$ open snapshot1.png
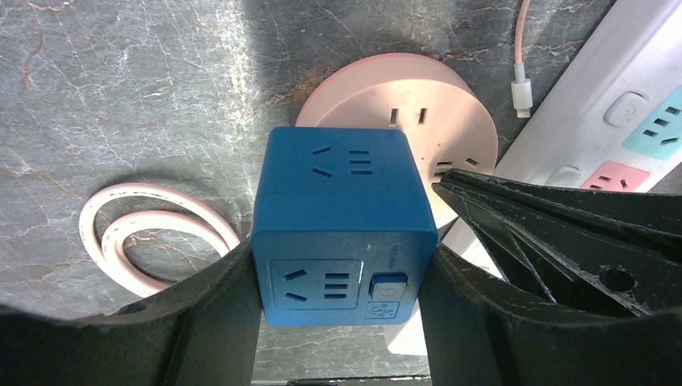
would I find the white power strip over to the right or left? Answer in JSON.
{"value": "right"}

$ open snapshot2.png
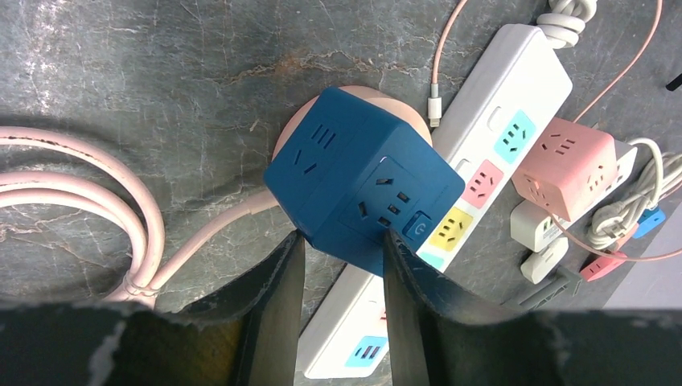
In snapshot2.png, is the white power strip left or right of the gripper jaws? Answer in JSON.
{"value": "right"}

